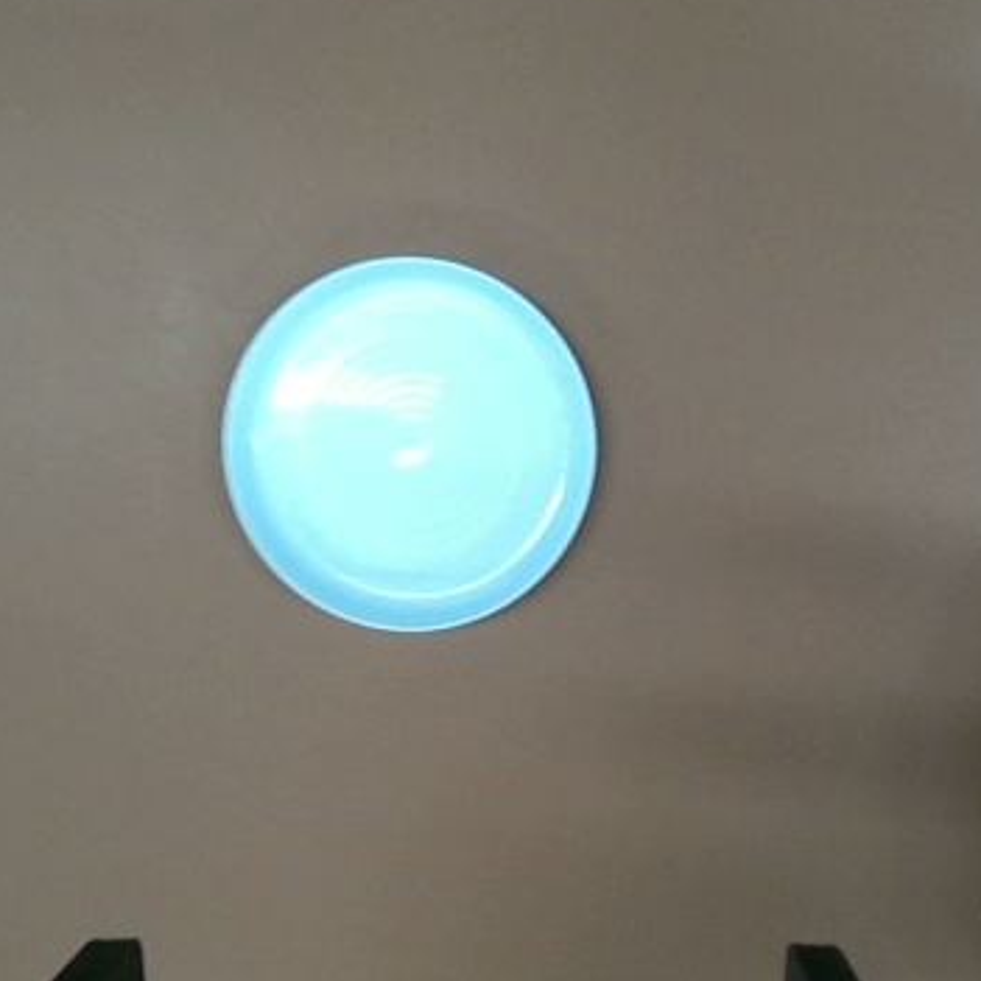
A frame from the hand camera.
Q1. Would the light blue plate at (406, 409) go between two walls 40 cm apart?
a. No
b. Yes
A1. b

